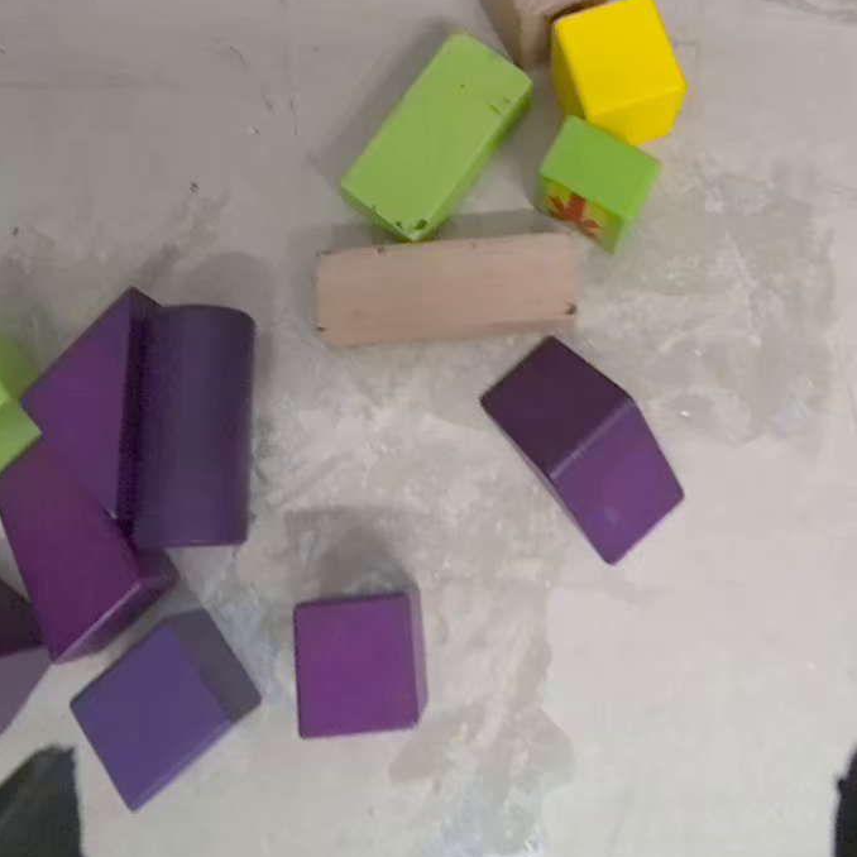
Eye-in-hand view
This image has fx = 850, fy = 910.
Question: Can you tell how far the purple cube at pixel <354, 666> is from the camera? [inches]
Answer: 8.1 inches

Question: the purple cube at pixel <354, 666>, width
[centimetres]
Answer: 3.1 centimetres

